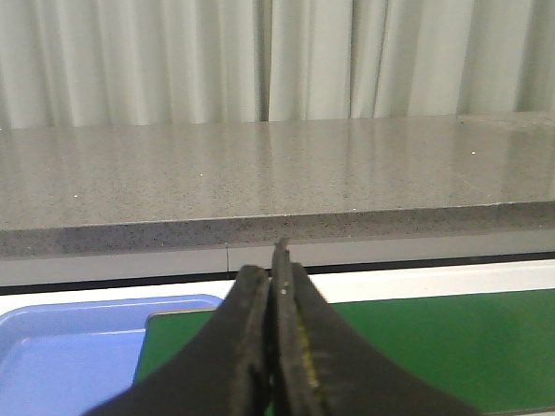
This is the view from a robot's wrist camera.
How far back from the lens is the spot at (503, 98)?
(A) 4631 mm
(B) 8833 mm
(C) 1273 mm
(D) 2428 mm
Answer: C
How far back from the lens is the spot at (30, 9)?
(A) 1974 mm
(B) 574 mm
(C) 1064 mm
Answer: C
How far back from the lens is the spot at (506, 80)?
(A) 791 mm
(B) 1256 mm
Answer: B
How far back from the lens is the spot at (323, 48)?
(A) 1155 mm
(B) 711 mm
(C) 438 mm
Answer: A
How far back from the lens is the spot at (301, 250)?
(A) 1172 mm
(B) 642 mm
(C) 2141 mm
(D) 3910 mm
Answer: B
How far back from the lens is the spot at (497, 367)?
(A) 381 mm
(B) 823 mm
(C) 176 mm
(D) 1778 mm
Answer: A
